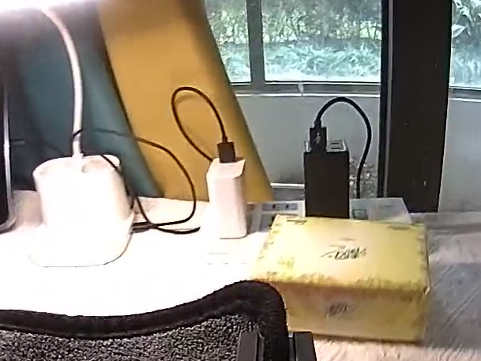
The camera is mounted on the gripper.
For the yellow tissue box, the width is 11.5 centimeters.
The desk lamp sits 44.9 centimeters from the camera.
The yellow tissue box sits 30.8 centimeters from the camera.
